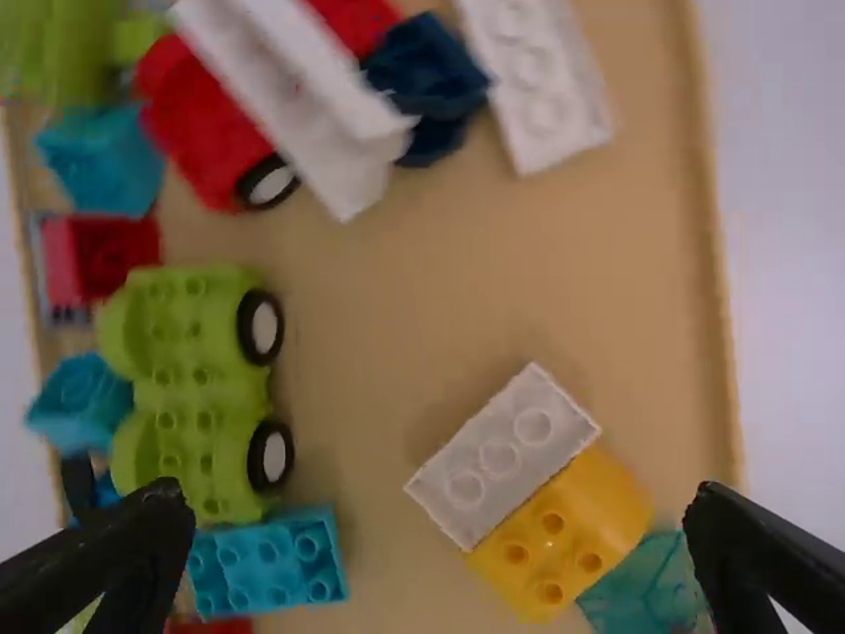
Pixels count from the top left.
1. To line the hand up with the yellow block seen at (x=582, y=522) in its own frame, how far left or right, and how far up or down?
Right 0.047 meters and down 0.056 meters
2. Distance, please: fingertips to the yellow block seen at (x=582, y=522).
0.087 meters
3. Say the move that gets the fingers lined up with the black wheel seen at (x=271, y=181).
Left 0.058 meters and up 0.037 meters
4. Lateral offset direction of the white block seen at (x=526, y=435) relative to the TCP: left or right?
Right
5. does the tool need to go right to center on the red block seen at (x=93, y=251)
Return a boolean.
False
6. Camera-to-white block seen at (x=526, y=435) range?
0.174 meters
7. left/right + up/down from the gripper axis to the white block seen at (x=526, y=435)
Right 0.031 meters and down 0.038 meters
